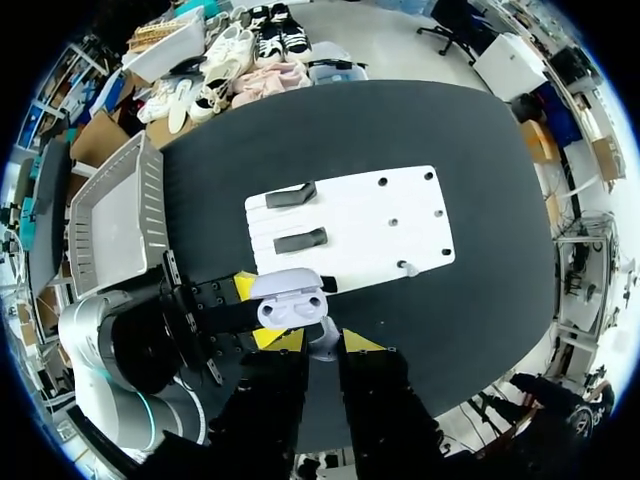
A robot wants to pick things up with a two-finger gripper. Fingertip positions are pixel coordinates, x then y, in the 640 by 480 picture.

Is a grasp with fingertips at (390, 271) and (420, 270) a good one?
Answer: Yes

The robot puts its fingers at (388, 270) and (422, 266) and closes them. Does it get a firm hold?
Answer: Yes

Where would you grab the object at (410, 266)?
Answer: [[394, 268], [417, 265]]

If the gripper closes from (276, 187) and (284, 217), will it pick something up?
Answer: Yes

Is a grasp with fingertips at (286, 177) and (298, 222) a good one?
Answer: Yes

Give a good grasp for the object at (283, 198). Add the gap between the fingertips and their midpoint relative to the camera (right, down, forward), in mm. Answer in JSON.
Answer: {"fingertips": [[289, 184], [295, 213]], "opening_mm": 43, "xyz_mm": [-43, -71, 279]}

